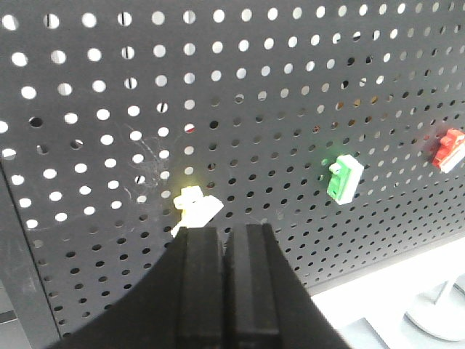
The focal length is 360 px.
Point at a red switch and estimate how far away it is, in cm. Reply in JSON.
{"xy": [450, 149], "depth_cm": 32.0}
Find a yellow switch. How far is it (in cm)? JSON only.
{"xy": [197, 206], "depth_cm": 24.1}
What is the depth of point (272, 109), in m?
0.24
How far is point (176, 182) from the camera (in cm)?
23.9
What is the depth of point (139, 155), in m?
0.22
